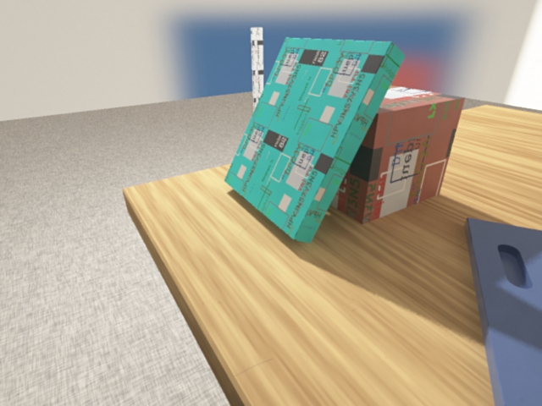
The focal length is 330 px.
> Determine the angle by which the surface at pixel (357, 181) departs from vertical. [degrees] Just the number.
0
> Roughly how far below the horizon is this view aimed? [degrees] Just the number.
28
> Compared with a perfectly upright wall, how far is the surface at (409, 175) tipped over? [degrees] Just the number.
0
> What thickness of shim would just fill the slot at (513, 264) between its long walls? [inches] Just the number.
0.5
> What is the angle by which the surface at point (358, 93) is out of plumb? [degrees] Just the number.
30
